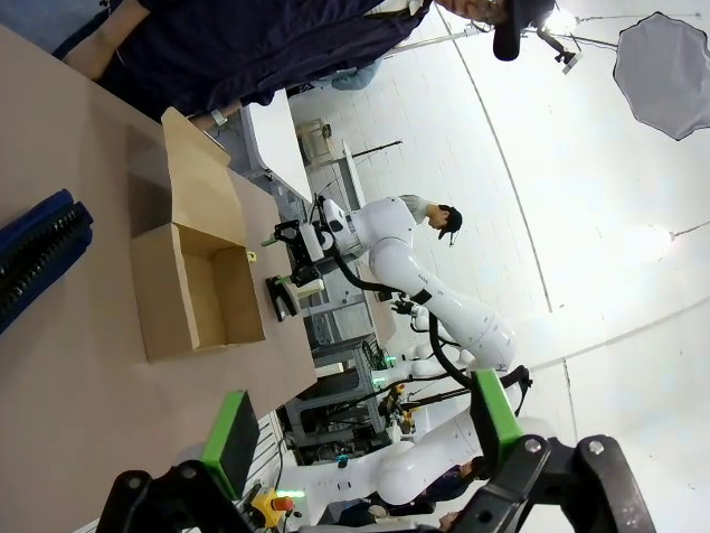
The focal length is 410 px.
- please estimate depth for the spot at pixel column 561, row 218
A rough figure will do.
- 388 cm, roughly.
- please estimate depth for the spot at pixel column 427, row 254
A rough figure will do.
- 423 cm, roughly.
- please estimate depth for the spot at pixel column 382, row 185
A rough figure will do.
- 440 cm, roughly.
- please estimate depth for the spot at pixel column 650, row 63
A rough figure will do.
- 131 cm, roughly.
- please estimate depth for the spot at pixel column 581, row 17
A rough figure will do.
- 358 cm, roughly.
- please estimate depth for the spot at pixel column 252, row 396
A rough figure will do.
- 78 cm, roughly.
